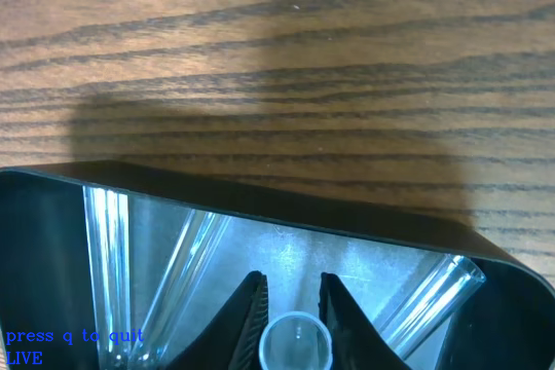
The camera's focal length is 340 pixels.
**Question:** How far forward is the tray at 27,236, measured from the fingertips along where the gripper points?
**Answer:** 2.5cm

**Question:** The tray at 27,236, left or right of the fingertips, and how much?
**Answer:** left 10.6cm

